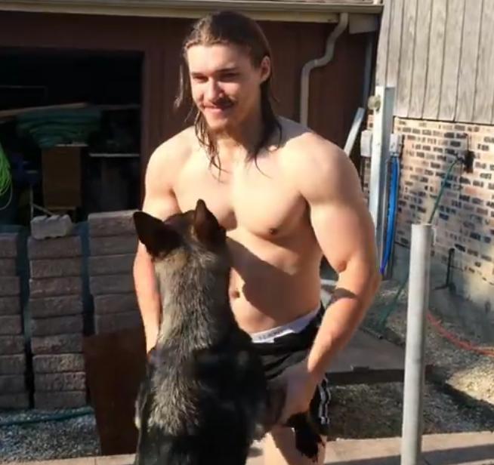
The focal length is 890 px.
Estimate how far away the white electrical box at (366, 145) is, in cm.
989.1
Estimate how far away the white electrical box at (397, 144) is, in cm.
948.4
